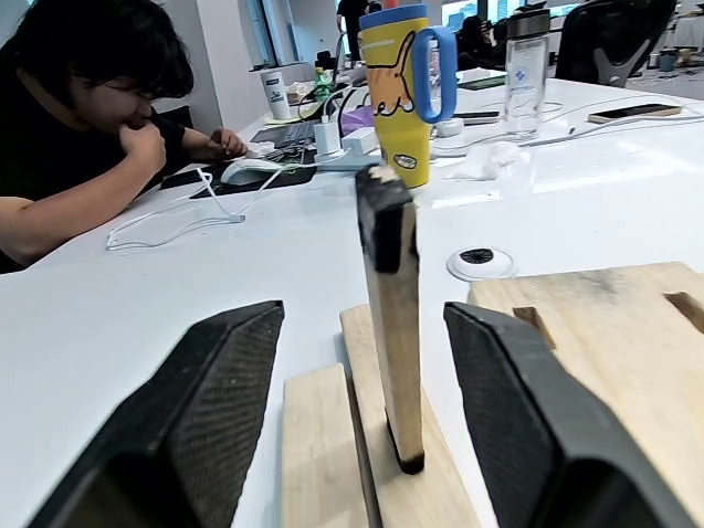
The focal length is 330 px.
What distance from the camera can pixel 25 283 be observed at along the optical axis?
0.431 meters

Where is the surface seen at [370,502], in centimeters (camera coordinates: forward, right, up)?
(13.3, 0.8, -9.9)

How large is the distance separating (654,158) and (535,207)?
210mm

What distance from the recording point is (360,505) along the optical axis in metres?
0.127

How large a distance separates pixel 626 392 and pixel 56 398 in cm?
34.9

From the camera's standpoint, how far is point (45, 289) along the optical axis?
40.3 centimetres

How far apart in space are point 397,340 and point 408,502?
8.2 centimetres

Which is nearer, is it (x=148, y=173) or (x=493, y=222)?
(x=493, y=222)

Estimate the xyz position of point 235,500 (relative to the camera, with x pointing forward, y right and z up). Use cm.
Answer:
(6.8, -2.5, -5.0)

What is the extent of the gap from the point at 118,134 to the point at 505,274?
29.44 inches

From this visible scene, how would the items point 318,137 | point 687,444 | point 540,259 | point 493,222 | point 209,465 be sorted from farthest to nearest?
1. point 318,137
2. point 493,222
3. point 540,259
4. point 687,444
5. point 209,465

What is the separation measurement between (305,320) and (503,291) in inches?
5.82

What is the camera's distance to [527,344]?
0.066m

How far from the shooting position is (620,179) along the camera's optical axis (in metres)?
0.397

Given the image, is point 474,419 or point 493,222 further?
point 493,222

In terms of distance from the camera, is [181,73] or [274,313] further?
[181,73]

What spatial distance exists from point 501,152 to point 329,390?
0.486m

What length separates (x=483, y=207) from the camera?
1.300 ft

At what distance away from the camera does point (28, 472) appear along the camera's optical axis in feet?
0.612

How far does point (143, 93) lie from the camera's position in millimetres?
664

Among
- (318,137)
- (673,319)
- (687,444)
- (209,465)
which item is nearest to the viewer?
(209,465)

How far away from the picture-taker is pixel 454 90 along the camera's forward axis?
1.337ft

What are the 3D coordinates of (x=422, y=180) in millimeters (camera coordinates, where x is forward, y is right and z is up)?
(500, 105, 122)
